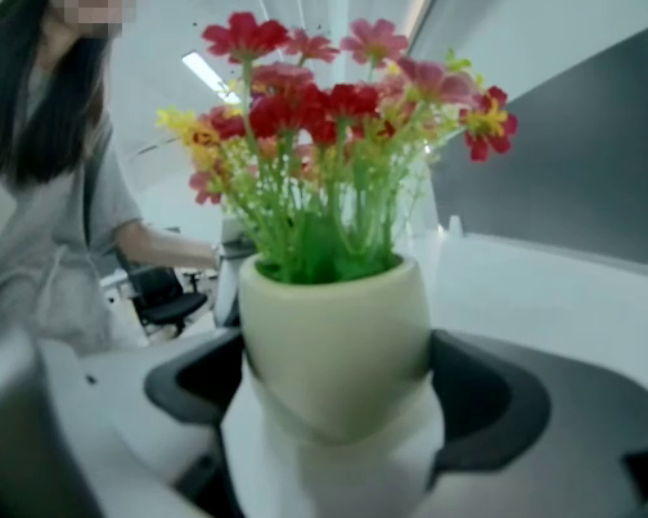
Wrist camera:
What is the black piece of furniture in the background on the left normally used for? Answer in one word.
Sitting

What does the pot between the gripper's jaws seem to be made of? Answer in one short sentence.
It looks like smooth ceramic or plastic.

i need the depth for the pot at (337, 341)
(in inches) Say it as you would aloud.
Three inches.

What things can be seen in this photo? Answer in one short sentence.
There is a cream pot of red, pink and yellow flowers, a gripper, a person with long dark hair, an office chair and a ceiling light.

Give me the direct distance from the pot at (337, 341) to the surface at (318, 382). (in inches) Say it as you would aloud.
One inch.

